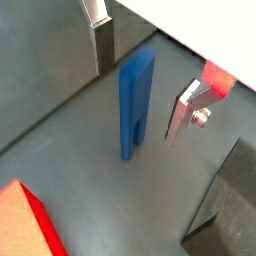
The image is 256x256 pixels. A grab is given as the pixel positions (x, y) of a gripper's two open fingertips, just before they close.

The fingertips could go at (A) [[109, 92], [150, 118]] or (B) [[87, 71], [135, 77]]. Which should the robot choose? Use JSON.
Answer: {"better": "A", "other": "finger_hits_object"}

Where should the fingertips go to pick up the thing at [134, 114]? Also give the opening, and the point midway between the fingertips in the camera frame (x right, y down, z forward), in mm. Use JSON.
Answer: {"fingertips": [[100, 105], [168, 88]], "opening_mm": 70, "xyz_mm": [10, -24, 155]}

